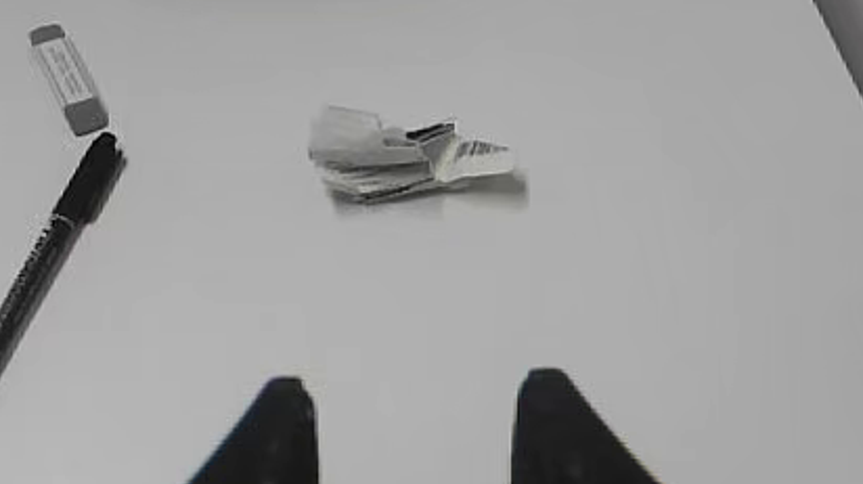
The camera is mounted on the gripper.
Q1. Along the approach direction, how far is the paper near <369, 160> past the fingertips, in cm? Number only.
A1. 29.3

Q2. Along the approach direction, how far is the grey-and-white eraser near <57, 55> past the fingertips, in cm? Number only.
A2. 34.7

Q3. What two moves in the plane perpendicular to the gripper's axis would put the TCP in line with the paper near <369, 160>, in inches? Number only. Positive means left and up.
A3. [0.6, -2.7]

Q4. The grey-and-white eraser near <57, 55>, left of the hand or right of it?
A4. left

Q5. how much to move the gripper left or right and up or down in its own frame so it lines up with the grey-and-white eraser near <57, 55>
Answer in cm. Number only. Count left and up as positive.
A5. [15.2, -3.9]

